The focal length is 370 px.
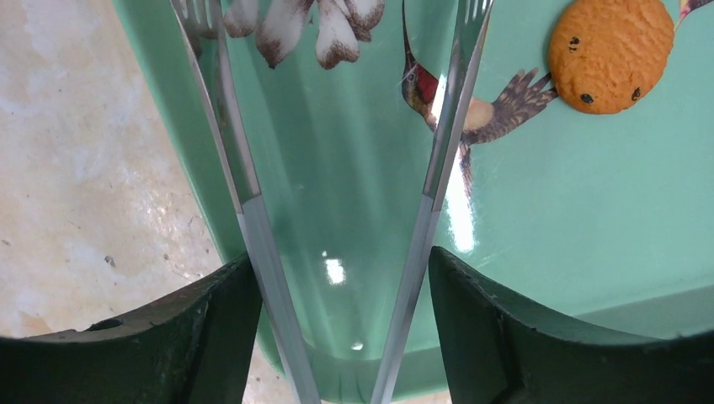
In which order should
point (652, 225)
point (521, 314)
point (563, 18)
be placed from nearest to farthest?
point (521, 314), point (563, 18), point (652, 225)

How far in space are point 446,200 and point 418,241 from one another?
2.2 centimetres

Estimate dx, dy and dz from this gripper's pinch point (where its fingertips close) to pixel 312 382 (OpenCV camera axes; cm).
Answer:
(-1.5, 5.6, 0.6)

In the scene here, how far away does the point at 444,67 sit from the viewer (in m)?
0.133

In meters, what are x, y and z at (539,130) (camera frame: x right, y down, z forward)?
(0.071, -0.029, 0.141)

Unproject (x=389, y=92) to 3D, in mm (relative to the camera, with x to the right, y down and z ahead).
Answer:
(12, -42, 136)

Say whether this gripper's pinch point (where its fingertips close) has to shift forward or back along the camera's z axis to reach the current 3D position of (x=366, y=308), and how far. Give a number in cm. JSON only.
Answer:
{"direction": "forward", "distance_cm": 1.8}

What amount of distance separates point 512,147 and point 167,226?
147 mm

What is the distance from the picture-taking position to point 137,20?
0.388 feet

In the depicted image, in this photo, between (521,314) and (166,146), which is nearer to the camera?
(521,314)

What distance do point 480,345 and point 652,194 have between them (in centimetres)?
11.6

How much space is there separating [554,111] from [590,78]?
16 mm

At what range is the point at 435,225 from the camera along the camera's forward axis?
0.462ft

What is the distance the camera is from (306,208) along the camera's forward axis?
151mm

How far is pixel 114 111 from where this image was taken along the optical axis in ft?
0.463

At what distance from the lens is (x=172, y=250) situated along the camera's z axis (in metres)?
0.160

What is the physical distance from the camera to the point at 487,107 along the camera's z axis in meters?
0.138

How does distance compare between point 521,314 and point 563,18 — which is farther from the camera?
point 563,18

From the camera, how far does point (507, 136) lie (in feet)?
0.464

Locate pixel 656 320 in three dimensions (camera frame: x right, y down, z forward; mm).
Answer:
(134, 52, 161)

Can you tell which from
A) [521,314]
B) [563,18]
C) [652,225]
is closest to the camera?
[521,314]

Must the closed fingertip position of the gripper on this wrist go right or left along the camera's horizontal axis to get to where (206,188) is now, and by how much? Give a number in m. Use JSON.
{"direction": "left", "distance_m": 0.052}

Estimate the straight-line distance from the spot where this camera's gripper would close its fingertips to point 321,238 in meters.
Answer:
0.014

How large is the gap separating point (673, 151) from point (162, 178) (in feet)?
0.679

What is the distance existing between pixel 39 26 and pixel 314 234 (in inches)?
4.98

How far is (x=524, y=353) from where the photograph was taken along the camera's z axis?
0.223ft
